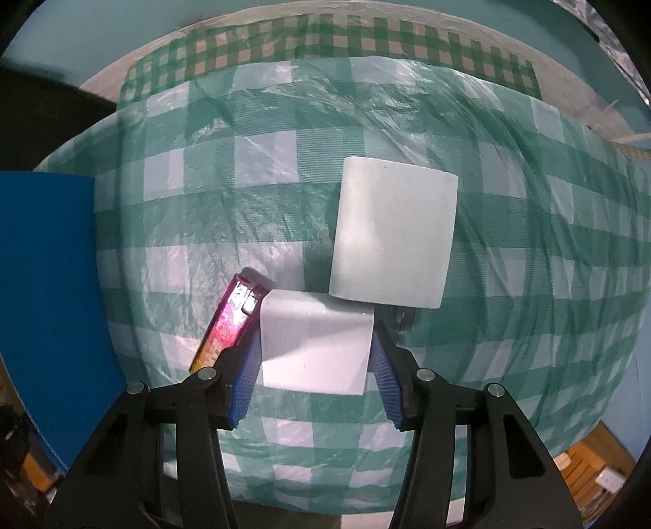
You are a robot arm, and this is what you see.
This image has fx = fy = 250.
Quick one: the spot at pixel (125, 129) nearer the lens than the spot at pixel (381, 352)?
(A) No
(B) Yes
A
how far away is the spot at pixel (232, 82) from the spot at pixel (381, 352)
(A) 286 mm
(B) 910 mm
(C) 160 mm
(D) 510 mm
C
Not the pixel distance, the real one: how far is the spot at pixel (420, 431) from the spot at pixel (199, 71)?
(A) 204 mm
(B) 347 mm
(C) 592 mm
A
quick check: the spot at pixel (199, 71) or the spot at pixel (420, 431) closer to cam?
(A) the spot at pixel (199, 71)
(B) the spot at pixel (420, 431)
B
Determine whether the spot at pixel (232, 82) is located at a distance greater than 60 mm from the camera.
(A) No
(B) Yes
B
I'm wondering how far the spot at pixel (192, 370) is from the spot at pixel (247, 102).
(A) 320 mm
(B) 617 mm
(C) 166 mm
C
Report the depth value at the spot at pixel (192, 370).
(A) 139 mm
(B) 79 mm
A
